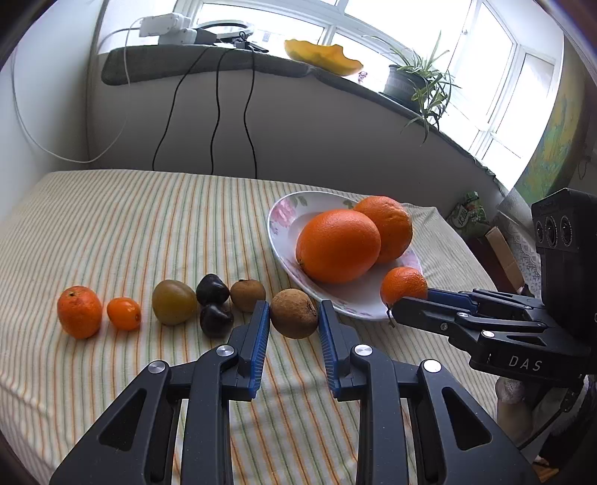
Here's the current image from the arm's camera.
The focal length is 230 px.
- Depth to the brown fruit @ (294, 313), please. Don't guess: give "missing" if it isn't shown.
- 11.1 cm
